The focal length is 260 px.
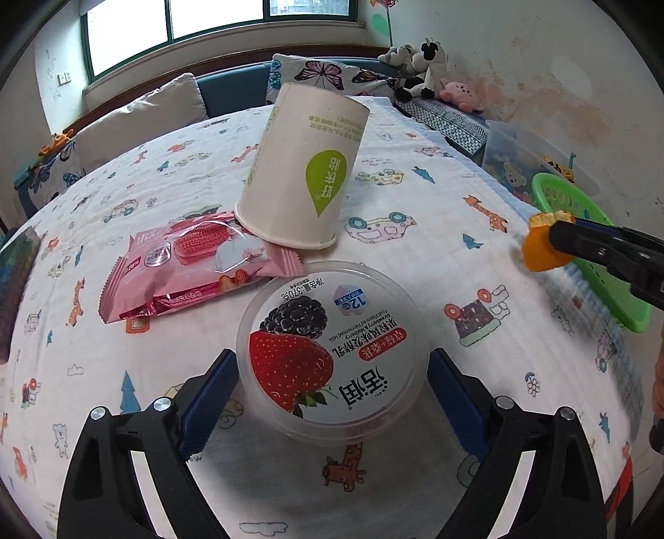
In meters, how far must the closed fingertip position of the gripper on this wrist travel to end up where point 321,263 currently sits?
0.05

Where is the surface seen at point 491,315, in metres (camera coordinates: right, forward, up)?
(0.100, 0.136, -0.021)

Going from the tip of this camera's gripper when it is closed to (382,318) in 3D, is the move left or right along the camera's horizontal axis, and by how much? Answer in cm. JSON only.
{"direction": "right", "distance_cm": 2.4}

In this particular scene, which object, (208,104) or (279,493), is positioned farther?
(208,104)

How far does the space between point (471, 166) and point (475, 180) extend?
0.04 metres

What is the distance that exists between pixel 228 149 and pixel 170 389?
27.2 centimetres

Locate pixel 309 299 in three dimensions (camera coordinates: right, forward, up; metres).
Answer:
(-0.010, 0.121, -0.008)

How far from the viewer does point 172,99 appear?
25.80 inches

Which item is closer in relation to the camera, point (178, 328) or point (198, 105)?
point (178, 328)

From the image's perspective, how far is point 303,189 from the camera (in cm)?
12.0

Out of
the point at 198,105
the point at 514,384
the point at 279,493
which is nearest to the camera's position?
the point at 279,493

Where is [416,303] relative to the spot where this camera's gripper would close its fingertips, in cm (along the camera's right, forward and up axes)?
(5.0, 1.0, 2.3)

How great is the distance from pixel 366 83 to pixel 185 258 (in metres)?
1.19

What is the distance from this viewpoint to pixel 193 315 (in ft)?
0.44

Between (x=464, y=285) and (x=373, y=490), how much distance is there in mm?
129

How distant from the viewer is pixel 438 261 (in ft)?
0.53

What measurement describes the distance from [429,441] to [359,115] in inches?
6.47

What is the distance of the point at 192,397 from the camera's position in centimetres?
7.3

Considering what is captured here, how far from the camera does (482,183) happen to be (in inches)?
8.93

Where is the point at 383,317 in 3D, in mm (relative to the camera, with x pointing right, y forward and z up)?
(24, 116, -16)

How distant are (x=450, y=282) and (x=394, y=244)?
4.6 cm

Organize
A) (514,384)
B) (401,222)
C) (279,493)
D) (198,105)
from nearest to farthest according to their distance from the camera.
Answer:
(279,493), (514,384), (401,222), (198,105)

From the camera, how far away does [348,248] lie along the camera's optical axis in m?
0.17

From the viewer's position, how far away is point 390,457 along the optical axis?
93 mm

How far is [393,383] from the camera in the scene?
0.324 feet

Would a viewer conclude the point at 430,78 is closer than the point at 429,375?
No

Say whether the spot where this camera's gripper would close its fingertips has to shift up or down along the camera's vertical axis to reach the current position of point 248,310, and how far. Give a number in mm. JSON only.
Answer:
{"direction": "up", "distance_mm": 21}
